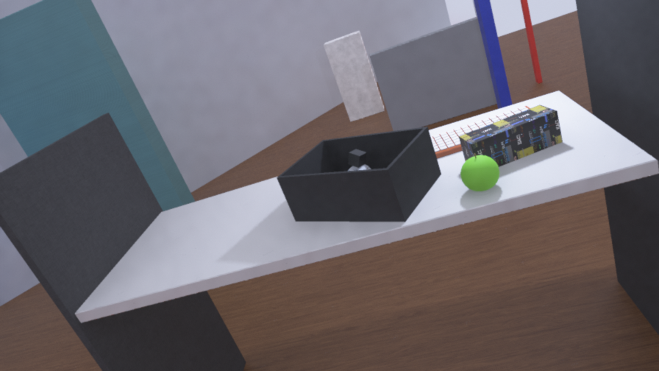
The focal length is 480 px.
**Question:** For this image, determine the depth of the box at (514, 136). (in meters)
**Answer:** approximately 1.02 metres

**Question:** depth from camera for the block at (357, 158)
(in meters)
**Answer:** approximately 1.12 metres

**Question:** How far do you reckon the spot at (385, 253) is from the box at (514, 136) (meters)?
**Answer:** approximately 1.24 metres

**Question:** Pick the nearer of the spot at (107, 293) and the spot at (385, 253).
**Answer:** the spot at (107, 293)

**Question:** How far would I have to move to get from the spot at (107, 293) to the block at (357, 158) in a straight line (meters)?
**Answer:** approximately 0.68 metres

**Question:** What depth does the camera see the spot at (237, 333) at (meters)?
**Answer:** approximately 2.04 metres

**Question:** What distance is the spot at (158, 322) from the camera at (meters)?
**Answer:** approximately 1.42 metres

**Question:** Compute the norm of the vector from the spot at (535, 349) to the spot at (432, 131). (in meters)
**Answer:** approximately 0.72 metres

